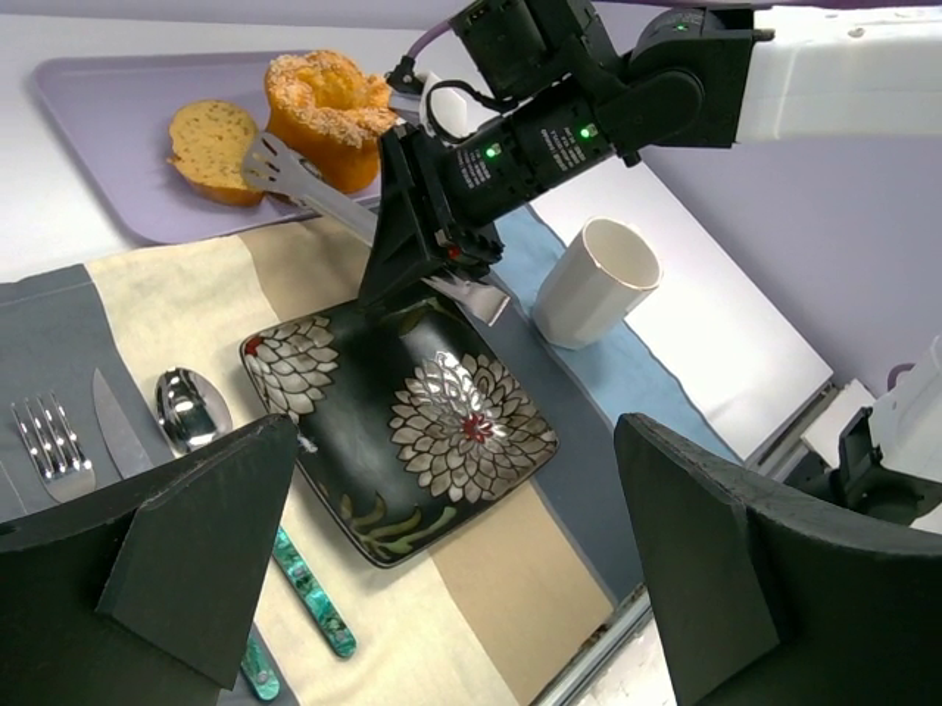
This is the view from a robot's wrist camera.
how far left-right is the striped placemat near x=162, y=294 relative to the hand Left 21.7 cm.
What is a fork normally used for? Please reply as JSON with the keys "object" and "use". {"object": "fork", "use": "picking up and eating food"}
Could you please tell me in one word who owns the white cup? Unknown
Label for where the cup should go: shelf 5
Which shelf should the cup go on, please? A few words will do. Shelf 5
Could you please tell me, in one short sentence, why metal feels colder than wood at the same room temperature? Metal conducts heat away from your skin faster than wood does.
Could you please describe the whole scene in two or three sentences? A robot arm with a black gripper is holding a metal serving utensil over a table laid with a striped cloth. Around it are a dark plate with a flower pattern, a white cup, some cutlery and a purple tray holding bread-like food. Two dark gripper fingers are visible in the foreground.
